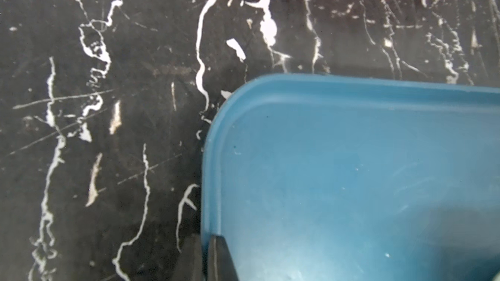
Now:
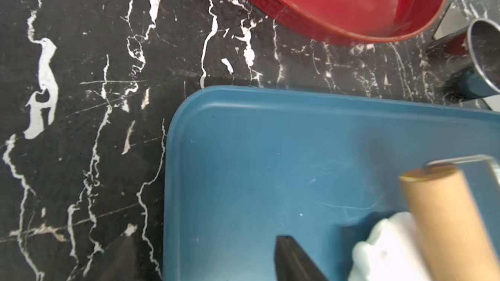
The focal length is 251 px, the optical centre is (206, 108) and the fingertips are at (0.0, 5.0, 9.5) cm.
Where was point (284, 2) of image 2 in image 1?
out of view
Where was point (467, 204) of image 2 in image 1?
out of view
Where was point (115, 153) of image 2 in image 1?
[76, 206]
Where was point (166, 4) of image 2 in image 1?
out of view
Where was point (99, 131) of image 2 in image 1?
[48, 177]
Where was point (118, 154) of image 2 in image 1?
[81, 206]
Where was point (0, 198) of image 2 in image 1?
out of view
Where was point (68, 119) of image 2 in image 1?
[0, 164]
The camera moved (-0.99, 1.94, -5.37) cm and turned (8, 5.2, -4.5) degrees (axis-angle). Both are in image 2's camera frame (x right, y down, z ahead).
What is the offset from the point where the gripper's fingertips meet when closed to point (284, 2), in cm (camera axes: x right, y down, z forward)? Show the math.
In image 1: out of view, so can't triangulate
Depth ~ 16.8 cm
Right of the camera ~ 5.2 cm
Down from the camera ~ -6.7 cm
From the fingertips = (right, down, depth) - fingertips = (5.2, -6.7, 16.8) - (0.0, 5.0, 9.5) = (5.2, -11.7, 7.3) cm
Is that point where the fingertips would close? no
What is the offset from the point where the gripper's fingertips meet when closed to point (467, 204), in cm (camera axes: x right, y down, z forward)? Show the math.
In image 1: out of view, so can't triangulate
Depth ~ 12.7 cm
Right of the camera ~ 13.3 cm
Down from the camera ~ 4.6 cm
From the fingertips = (right, down, depth) - fingertips = (13.3, 4.6, 12.7) - (0.0, 5.0, 9.5) = (13.3, -0.4, 3.2) cm
Is that point where the fingertips would close? no
